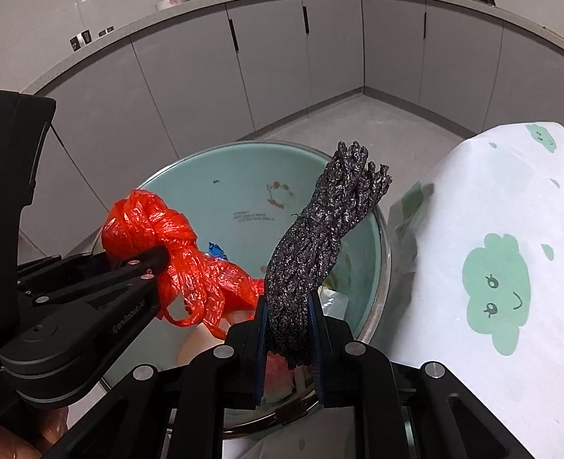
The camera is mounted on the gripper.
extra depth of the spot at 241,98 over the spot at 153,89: 11 in.
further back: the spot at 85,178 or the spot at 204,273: The spot at 85,178.
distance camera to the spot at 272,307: 4 in.
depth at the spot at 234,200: 11 in.
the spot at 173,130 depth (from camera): 38 in.
